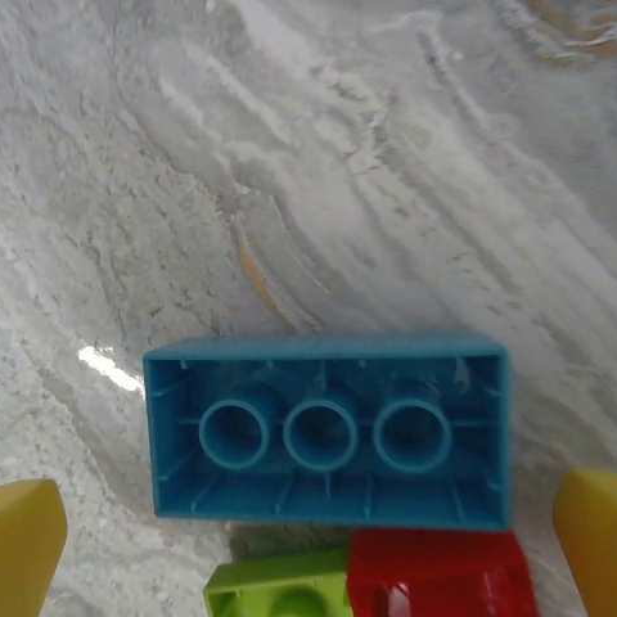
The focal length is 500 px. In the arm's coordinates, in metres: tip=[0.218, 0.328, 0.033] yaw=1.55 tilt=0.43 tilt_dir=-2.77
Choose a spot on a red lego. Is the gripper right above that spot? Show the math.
Red lego: pixel (437, 580)
Spot straight below the gripper: (309, 499)
Gap right in the picture ≈ 0.022 m
Gap up in the picture ≈ -0.014 m
Picture right, in the arm's axes = (cos(yaw), sin(yaw)) = (cos(1.55), sin(1.55)) = (0.021, 1.000)
Picture up, in the arm's axes = (-sin(yaw), cos(yaw)) = (-1.000, 0.021)
Move = gap right × picture right + gap up × picture up = 0.022 × (0.021, 1.000) + (-0.014) × (-1.000, 0.021) = (0.014, 0.022) m
Target = tip + move = (0.218, 0.328) + (0.014, 0.022) = (0.232, 0.350) m
Distance to move = √(0.014² + 0.022²) = 0.026 m
Lined up (within 0.02 m)? 0.026 ≥ 0.02, so no
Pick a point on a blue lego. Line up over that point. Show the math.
Blue lego: pixel (325, 431)
Spot straight below the gripper: (309, 499)
Gap right in the picture ≈ 0.002 m
Gap up in the picture ≈ 0.011 m
Picture right, in the arm's axes = (cos(yaw), sin(yaw)) = (cos(1.55), sin(1.55)) = (0.021, 1.000)
Picture up, in the arm's axes = (-sin(yaw), cos(yaw)) = (-1.000, 0.021)
Move = gap right × picture right + gap up × picture up = 0.002 × (0.021, 1.000) + 0.011 × (-1.000, 0.021) = (-0.011, 0.002) m
Target = tip + move = (0.218, 0.328) + (-0.011, 0.002) = (0.207, 0.330) m
Distance to move = √((-0.011)² + 0.002²) = 0.011 m
Already lined up (within 0.02 m)? 0.011 < 0.02, so yes
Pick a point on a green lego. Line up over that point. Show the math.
Green lego: pixel (283, 598)
Spot straight below the gripper: (309, 499)
Gap right in the picture ≈ -0.008 m
Gap up in the picture ≈ -0.028 m
Picture right, in the arm's axes = (cos(yaw), sin(yaw)) = (cos(1.55), sin(1.55)) = (0.021, 1.000)
Picture up, in the arm's axes = (-sin(yaw), cos(yaw)) = (-1.000, 0.021)
Move = gap right × picture right + gap up × picture up = -0.008 × (0.021, 1.000) + (-0.028) × (-1.000, 0.021) = (0.028, -0.009) m
Target = tip + move = (0.218, 0.328) + (0.028, -0.009) = (0.246, 0.319) m
Distance to move = √(0.028² + (-0.009)²) = 0.029 m
Already lined up (within 0.02 m)? 0.029 ≥ 0.02, so no
